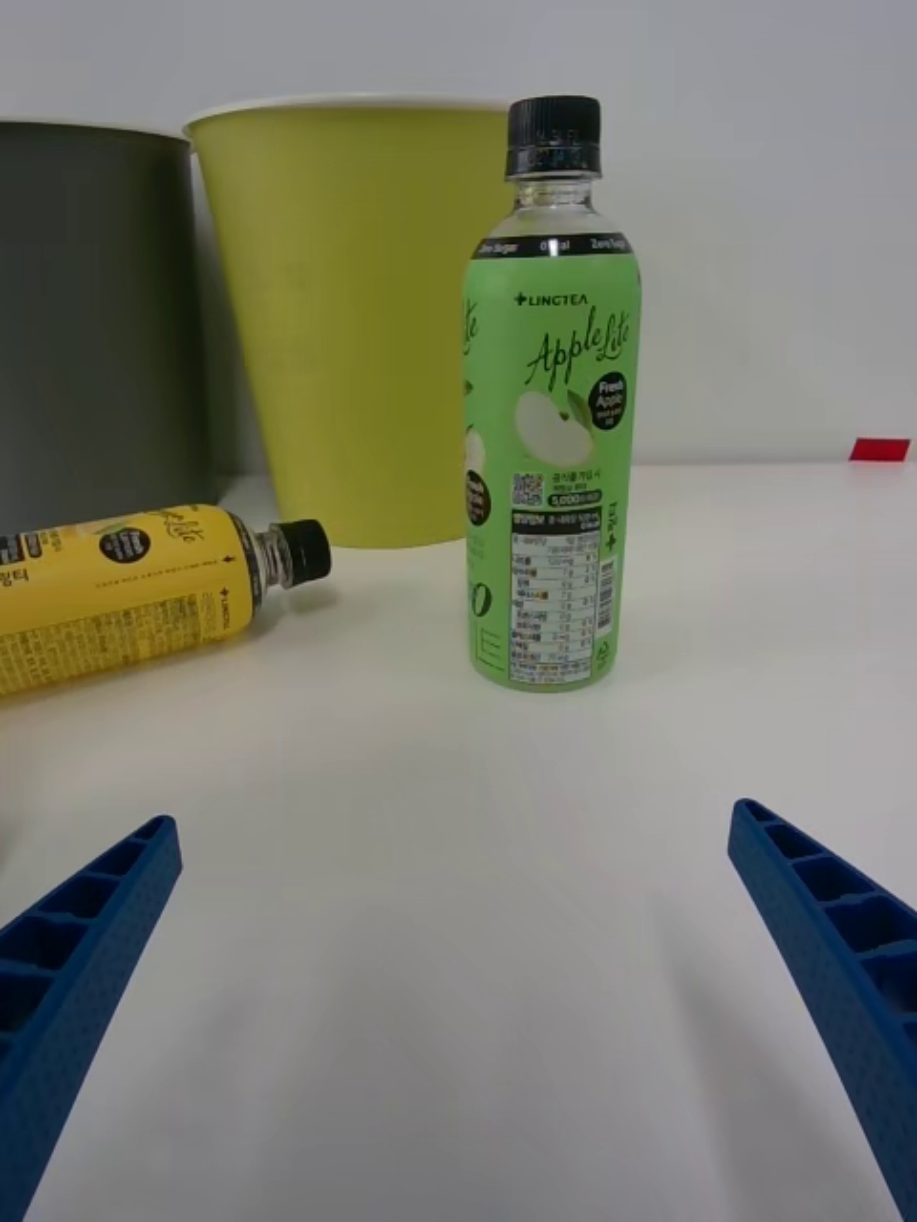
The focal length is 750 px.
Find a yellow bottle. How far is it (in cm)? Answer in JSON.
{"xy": [146, 594], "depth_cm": 30.9}
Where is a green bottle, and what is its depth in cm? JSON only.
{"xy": [551, 411], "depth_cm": 25.3}
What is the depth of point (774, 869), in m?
0.125
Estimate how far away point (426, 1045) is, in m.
0.173
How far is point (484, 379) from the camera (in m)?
0.259
